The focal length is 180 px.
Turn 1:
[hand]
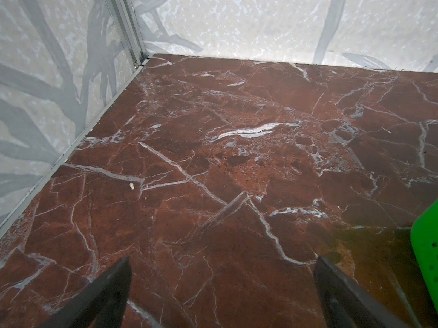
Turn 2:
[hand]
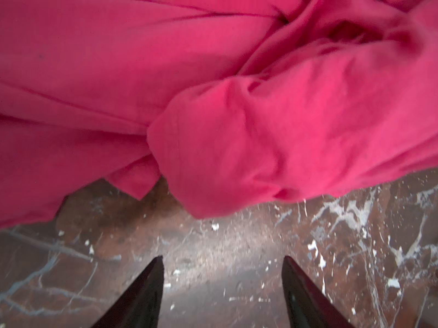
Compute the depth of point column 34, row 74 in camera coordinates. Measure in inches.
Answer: 3.4
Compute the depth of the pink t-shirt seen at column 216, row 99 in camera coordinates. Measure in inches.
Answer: 3.4
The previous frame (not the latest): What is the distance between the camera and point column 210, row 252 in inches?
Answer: 6.4
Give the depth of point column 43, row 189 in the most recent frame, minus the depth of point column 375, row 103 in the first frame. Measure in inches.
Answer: -6.7
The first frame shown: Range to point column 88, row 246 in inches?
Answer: 6.7
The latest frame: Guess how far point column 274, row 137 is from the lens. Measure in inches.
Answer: 3.5
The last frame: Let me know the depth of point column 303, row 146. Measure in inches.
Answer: 3.6
